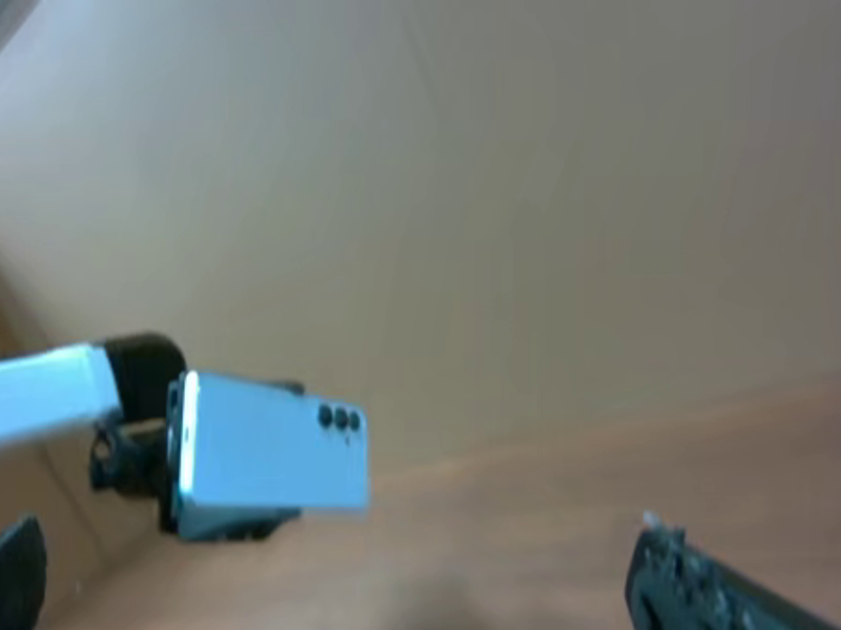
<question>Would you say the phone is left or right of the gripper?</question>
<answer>left</answer>
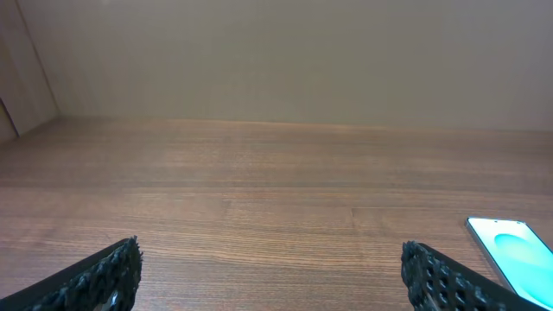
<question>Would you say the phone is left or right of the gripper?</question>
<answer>right</answer>
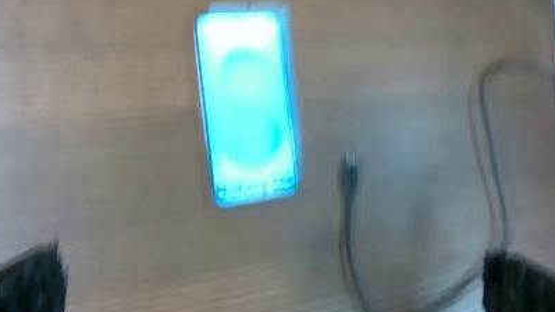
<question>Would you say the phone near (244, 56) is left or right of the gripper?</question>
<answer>left</answer>
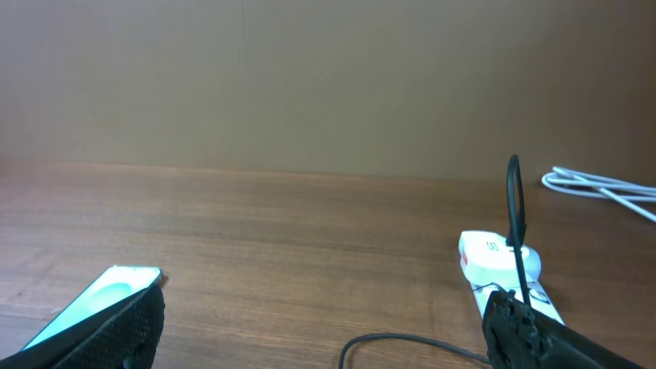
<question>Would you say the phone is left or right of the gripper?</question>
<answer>left</answer>
